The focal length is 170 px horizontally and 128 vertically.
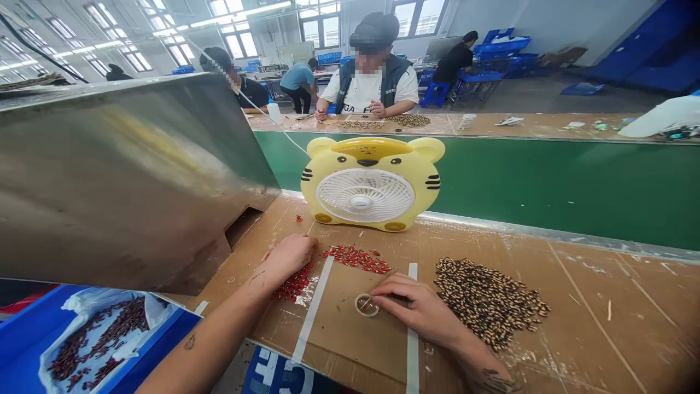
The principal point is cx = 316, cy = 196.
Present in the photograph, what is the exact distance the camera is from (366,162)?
270mm

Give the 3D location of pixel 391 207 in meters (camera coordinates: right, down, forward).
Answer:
(0.145, 0.029, 0.331)

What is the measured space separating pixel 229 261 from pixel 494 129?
1294mm

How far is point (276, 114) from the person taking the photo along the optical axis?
1054 mm

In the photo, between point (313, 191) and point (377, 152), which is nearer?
point (377, 152)

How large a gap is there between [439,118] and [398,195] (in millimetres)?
1030

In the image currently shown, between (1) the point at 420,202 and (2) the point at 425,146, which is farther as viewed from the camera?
(1) the point at 420,202

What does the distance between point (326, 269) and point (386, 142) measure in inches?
13.52

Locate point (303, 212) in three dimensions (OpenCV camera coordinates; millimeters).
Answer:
(-40, 65, 499)

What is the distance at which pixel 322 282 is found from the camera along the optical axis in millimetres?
349

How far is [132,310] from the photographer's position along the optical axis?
54.0 centimetres

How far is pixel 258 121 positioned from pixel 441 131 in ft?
3.73

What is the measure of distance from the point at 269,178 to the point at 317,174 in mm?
228

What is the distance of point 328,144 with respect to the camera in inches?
10.70

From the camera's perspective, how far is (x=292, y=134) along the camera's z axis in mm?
1092

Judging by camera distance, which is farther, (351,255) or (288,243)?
(351,255)

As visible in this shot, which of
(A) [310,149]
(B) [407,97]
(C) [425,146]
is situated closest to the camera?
(C) [425,146]

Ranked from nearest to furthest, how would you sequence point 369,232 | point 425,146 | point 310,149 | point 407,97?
point 425,146, point 310,149, point 369,232, point 407,97

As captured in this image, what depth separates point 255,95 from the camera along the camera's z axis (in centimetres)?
144.3

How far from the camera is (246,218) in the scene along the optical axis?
19.76 inches

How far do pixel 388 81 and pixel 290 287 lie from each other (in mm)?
1377

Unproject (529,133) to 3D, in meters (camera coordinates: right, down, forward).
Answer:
(0.961, -0.370, 0.770)

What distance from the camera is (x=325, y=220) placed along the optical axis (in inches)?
16.86
